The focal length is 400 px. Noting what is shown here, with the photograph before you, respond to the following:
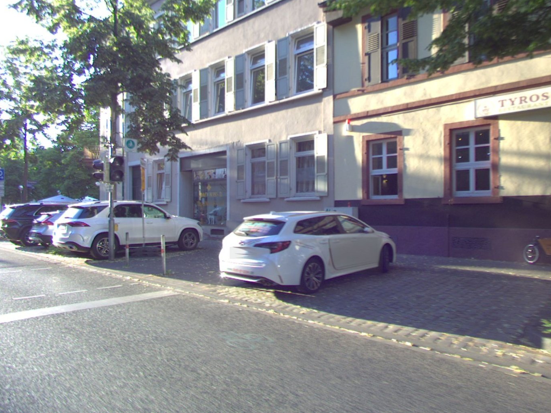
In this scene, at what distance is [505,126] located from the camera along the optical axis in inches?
408

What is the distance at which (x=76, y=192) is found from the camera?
1764 inches

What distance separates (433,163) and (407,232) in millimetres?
2159

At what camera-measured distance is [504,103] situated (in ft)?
33.6

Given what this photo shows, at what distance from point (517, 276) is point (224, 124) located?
44.2ft

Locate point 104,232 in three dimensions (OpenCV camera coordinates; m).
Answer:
(-5.28, 0.80, 12.67)

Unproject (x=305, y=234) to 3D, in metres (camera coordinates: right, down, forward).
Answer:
(0.55, 0.50, 7.24)

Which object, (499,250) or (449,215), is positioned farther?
(449,215)

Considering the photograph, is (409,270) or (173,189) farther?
(173,189)

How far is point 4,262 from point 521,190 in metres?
14.4

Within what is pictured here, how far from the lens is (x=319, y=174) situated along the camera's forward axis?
14497mm

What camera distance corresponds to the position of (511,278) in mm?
7965

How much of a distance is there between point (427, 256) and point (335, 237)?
5091 mm

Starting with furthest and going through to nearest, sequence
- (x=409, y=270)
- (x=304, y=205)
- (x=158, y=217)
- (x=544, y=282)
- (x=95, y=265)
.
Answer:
(x=304, y=205) > (x=158, y=217) > (x=95, y=265) > (x=409, y=270) > (x=544, y=282)

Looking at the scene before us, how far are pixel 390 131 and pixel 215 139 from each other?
8957 mm

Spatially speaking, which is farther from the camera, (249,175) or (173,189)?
(173,189)

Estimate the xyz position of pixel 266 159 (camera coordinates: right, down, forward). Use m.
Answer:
(-0.35, -1.86, 16.37)

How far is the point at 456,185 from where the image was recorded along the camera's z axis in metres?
11.4

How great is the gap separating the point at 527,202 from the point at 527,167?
871 mm

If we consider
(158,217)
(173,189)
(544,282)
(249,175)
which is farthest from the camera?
(173,189)

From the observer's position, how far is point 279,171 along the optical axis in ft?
52.1

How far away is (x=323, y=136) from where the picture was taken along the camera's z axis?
14.4 meters

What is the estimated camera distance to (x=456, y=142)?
11.4 meters
